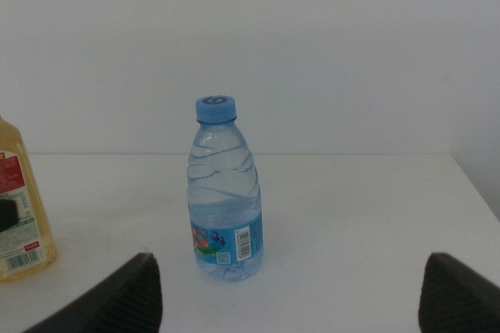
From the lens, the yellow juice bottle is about 0.394 m away.
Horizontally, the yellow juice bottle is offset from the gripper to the left.
